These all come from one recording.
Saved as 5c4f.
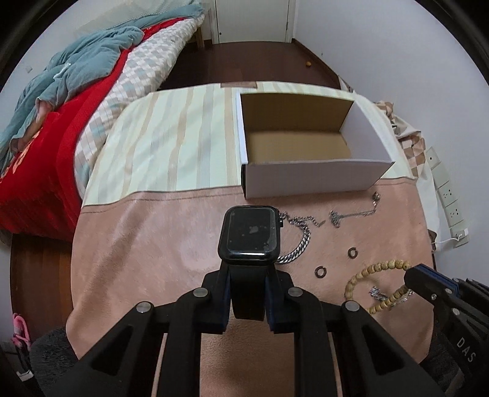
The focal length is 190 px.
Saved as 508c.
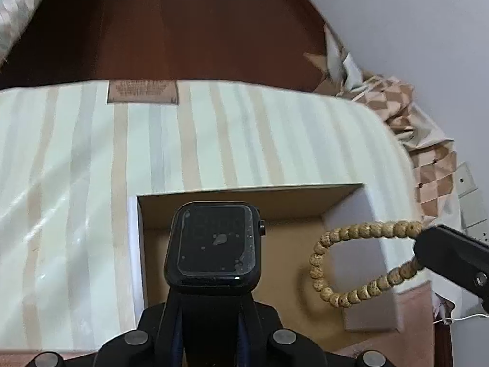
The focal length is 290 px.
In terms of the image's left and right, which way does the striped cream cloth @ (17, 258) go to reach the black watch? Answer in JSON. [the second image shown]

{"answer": "right"}

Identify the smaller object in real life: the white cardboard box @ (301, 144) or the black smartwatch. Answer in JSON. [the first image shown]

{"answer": "black smartwatch"}

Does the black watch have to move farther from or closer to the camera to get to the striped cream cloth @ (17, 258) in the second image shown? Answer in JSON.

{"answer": "farther"}

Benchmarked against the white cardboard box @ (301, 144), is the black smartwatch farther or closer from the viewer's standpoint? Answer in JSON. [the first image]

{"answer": "closer"}

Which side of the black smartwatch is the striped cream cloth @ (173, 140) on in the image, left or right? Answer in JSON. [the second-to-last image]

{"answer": "left"}

